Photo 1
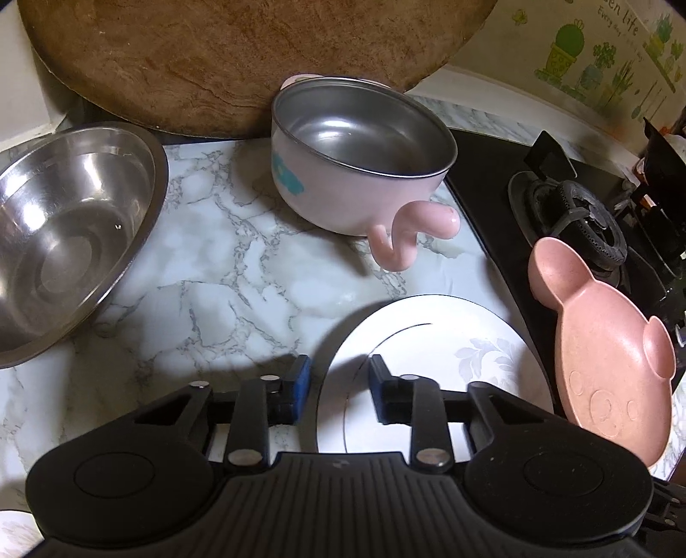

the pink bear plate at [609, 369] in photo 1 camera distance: 0.20 meters.
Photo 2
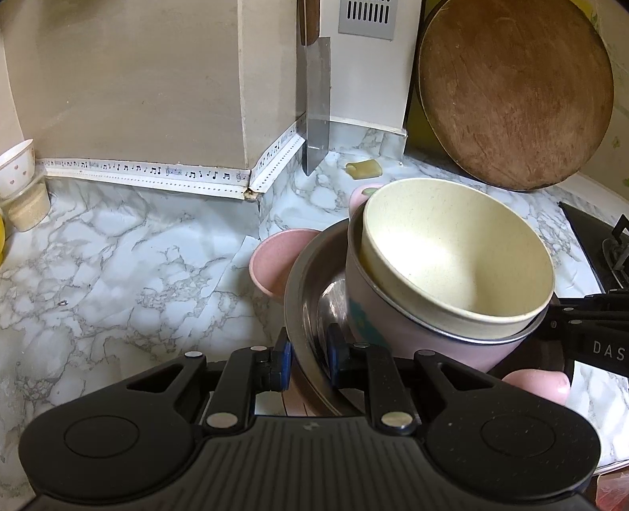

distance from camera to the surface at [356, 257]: 0.14 meters.
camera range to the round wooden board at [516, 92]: 0.32 meters.
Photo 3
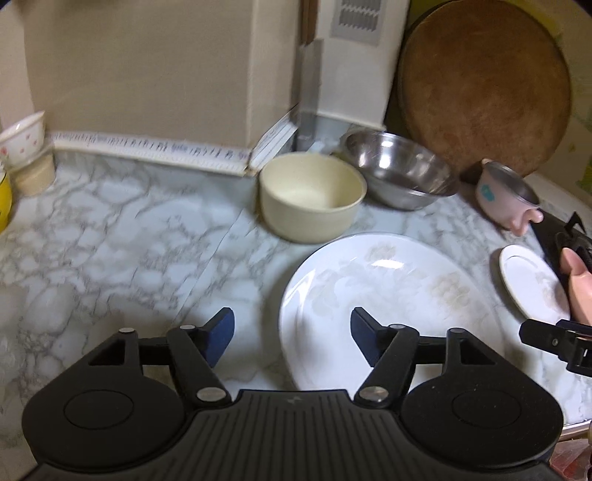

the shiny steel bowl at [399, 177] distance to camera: 0.42 meters.
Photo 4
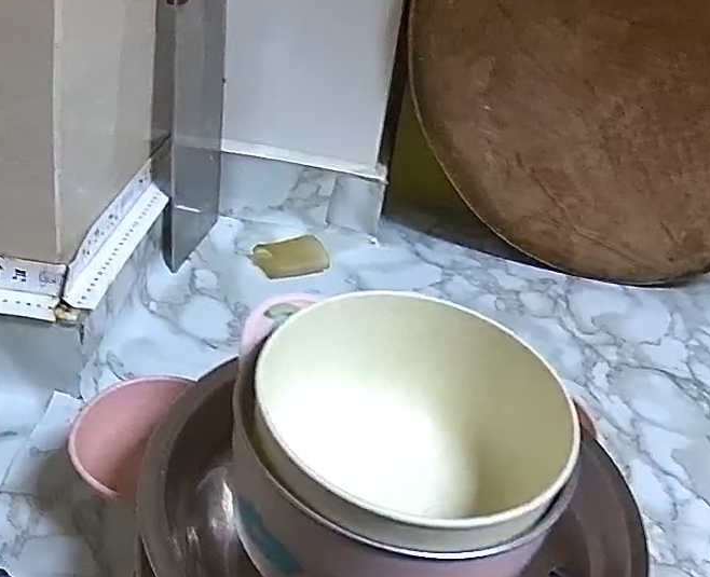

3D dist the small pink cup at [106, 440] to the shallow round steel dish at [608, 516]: 0.21 meters.
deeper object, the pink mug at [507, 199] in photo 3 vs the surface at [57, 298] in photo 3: The pink mug at [507, 199] in photo 3.
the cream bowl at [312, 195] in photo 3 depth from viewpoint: 0.35 meters.
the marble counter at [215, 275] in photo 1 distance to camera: 0.19 meters.
